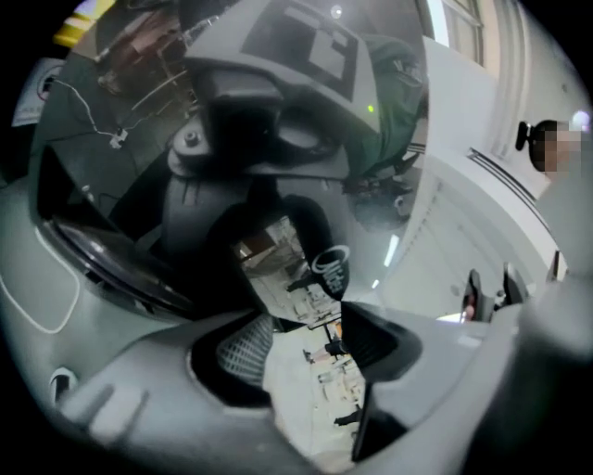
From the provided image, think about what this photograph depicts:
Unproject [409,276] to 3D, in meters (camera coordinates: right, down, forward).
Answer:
(2.649, 1.029, 2.883)

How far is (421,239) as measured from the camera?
6.983 feet

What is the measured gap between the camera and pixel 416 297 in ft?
8.893

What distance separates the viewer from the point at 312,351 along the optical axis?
2.407 metres

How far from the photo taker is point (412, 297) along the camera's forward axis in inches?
113.72

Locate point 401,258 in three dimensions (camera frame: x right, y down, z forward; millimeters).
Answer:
(2463, 568, 3001)

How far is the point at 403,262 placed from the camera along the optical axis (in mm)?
2964

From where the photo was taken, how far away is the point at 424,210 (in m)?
1.701

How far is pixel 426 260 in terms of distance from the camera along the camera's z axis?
2.112 m

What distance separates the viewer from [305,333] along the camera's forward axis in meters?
2.589

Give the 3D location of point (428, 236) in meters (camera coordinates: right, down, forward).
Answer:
(2.172, 0.012, 1.911)

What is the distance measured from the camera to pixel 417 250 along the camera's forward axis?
2.327 m
